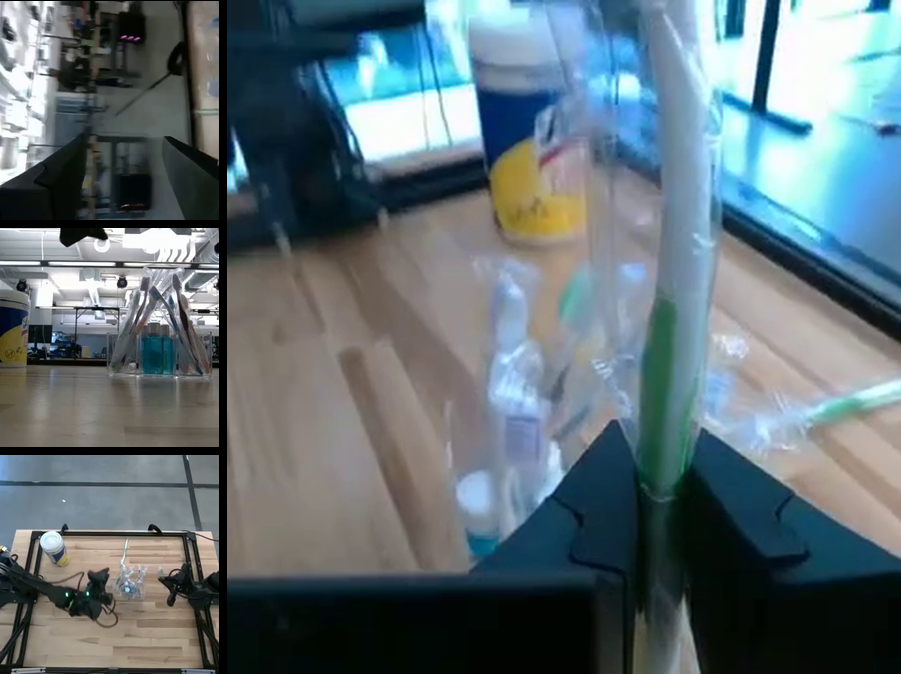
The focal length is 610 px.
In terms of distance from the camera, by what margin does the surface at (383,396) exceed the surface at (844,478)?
By about 9.0 cm.
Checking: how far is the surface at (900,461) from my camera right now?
39.8 cm.
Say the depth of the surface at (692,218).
Roughly 8.5 cm.
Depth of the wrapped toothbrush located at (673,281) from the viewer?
The depth is 8.6 cm.
